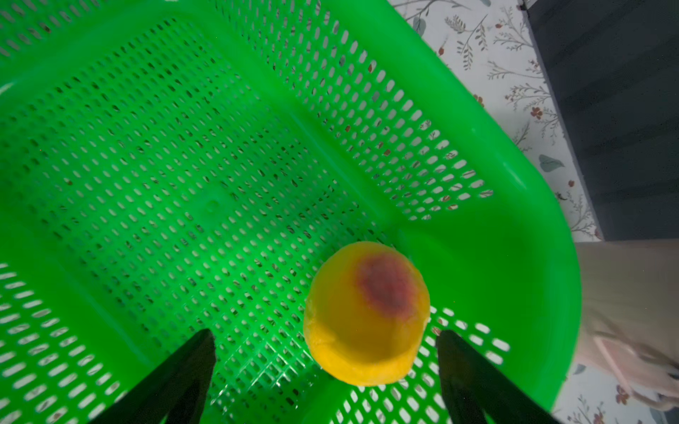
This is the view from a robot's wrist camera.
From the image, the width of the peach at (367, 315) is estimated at 6.2 cm.
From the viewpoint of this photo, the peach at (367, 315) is 11.5 cm away.
